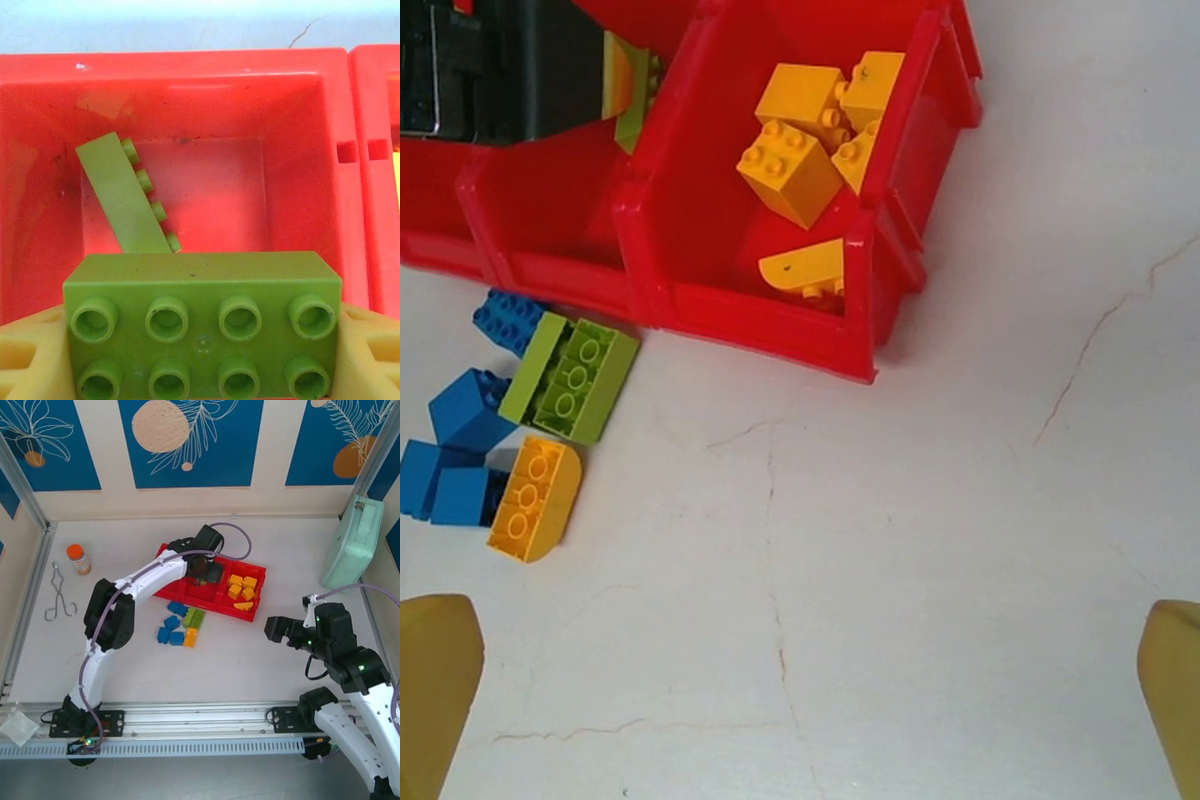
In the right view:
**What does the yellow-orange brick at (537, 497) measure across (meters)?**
0.038 m.

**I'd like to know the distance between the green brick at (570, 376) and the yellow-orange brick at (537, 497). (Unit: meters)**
0.067 m.

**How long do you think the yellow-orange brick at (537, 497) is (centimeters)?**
6.5 cm.

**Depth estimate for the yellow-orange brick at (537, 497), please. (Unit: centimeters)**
35.0 cm.

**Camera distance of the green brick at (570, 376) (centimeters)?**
36.4 cm.

